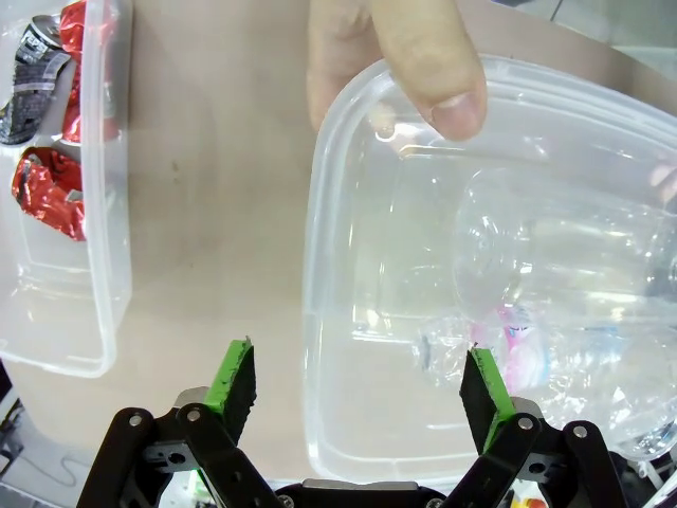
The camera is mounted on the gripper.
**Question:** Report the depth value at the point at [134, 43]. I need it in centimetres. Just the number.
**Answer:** 25.4

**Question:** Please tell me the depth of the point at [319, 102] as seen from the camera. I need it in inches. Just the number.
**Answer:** 11.2

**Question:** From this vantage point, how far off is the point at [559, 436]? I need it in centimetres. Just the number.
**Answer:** 9.4

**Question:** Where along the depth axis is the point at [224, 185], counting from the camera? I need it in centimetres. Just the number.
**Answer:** 31.3

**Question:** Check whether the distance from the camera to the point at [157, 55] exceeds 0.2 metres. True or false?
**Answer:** True

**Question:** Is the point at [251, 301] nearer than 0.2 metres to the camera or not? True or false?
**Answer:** False

